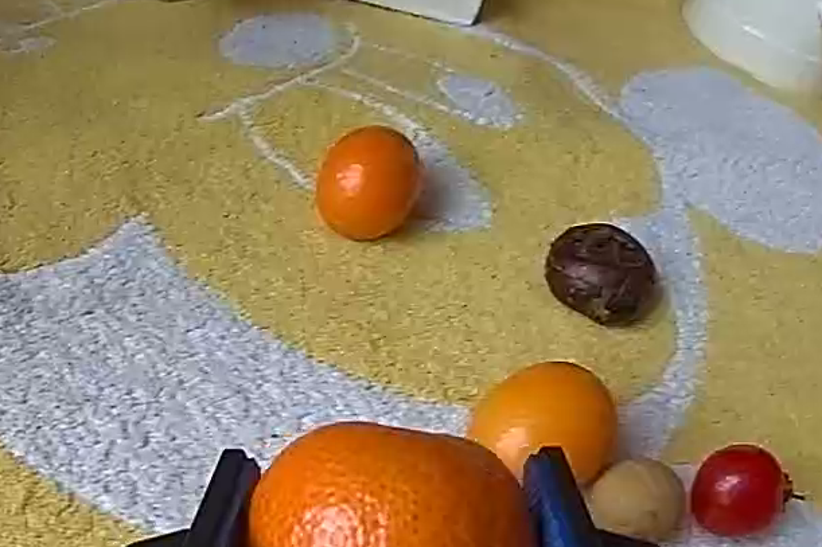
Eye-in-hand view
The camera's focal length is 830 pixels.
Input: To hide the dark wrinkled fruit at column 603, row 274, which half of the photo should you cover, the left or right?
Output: right
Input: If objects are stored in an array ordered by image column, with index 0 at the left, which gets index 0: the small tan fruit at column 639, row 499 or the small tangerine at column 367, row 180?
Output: the small tangerine
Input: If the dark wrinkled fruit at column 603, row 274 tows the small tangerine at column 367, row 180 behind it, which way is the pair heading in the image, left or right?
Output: right
